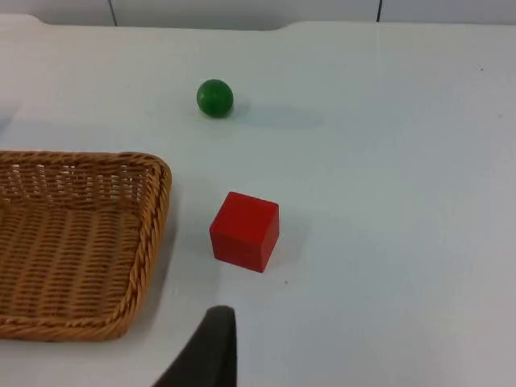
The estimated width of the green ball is 42 mm.
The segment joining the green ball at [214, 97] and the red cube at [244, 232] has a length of 215 mm.
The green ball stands 40 mm high.
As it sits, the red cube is 49 mm tall.
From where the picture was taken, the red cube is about 427 mm away.
